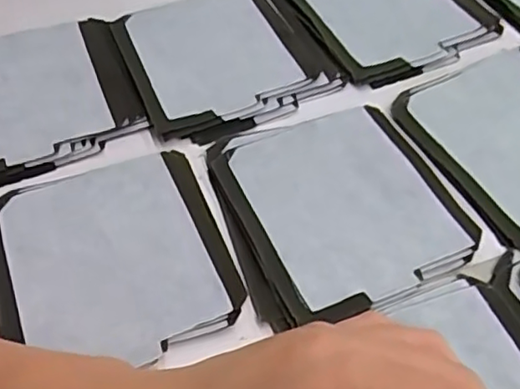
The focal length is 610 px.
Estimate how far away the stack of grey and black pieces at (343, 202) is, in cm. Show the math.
Opposite edges: (299, 122), (393, 300)
Physical span ≈ 12.3 cm
Span in pixels = sqrt((393 - 299)^2 + (300 - 122)^2) = 201 px
Depth = focal length * physical span / span in pixels = 610 * 12.3 / 201 = 37.3 cm
